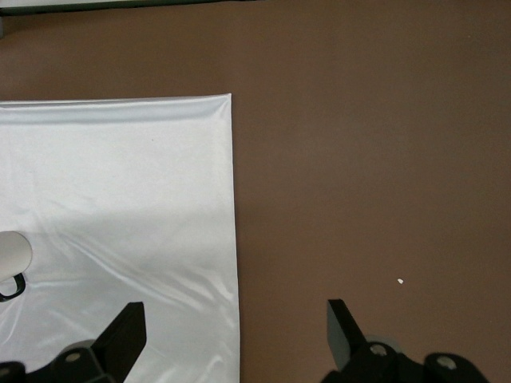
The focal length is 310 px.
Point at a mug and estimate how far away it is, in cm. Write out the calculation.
Pixel: (13, 250)
Opposite edges: (16, 232), (16, 295)
Apparent size = 295 - 232 = 63 px
Physical size: about 12.2 cm
Depth = focal length * physical size / apparent size = 310 * 12.2 / 63 = 60.0 cm
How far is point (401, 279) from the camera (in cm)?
56.2
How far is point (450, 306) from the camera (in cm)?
56.0
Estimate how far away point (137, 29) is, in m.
0.56
